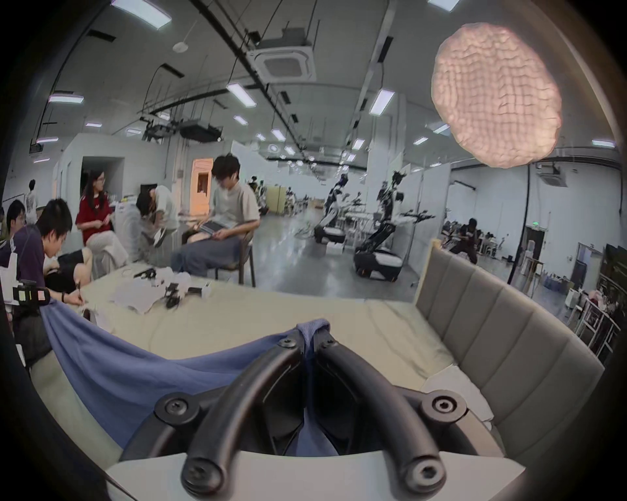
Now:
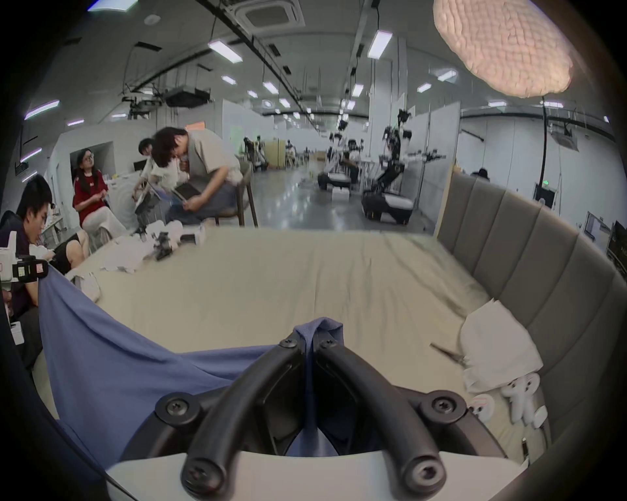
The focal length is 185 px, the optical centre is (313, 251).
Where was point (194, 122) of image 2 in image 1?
[203, 157]
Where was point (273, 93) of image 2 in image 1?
[279, 139]
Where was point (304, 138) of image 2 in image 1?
[305, 185]
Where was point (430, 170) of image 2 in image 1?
[420, 228]
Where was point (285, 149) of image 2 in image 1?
[285, 196]
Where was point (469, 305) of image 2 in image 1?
[432, 368]
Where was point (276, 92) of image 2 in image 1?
[283, 139]
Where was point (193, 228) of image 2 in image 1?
[200, 282]
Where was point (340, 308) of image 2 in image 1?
hidden
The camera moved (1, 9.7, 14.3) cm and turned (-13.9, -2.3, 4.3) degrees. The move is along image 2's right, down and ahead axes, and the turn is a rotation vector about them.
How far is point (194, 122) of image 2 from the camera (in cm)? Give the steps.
In image 1: (203, 157)
Lens distortion: too large to triangulate
Depth by eye: about 489.6 cm
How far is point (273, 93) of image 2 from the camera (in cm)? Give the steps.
In image 1: (279, 139)
Lens distortion: too large to triangulate
Depth by eye: about 531.5 cm
